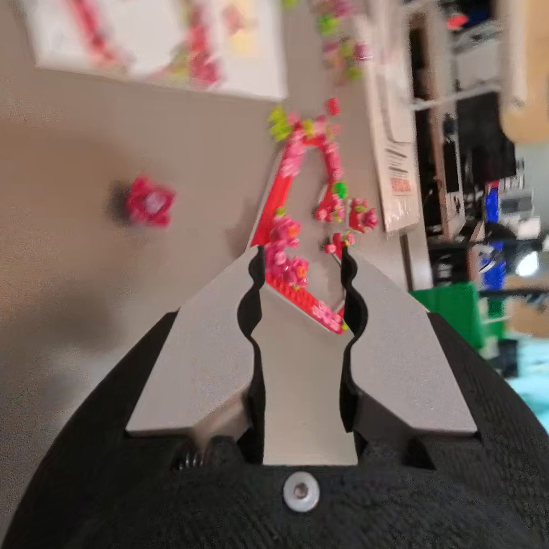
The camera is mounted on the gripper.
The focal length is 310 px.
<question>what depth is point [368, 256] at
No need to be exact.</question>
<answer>38 centimetres</answer>
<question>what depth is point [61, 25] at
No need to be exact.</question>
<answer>14 centimetres</answer>
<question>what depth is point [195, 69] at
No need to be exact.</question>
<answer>19 centimetres</answer>
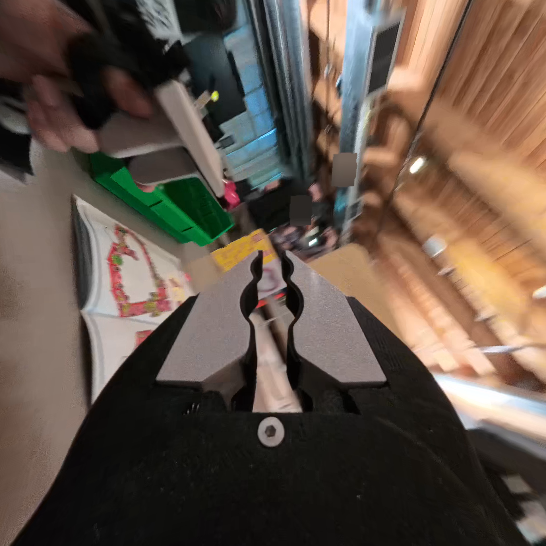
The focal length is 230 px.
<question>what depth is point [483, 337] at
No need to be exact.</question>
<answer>381 centimetres</answer>
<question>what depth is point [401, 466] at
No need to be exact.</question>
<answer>4 centimetres</answer>
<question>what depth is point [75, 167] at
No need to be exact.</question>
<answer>25 centimetres</answer>
